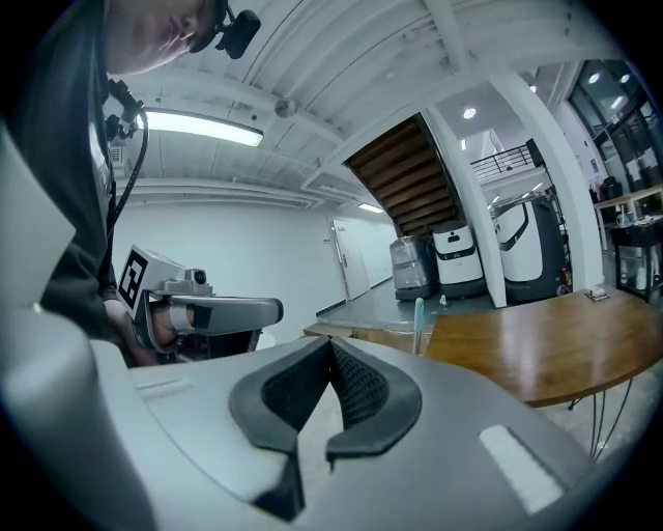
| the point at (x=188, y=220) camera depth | 5.8 ft |
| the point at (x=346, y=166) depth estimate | 7.4 ft |
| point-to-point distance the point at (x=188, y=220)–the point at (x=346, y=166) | 8.3 ft |
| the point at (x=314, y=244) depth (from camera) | 10.8 ft |
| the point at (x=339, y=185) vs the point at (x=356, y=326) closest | the point at (x=356, y=326) |
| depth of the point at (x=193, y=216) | 5.9 ft |
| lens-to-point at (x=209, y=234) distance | 6.4 ft |
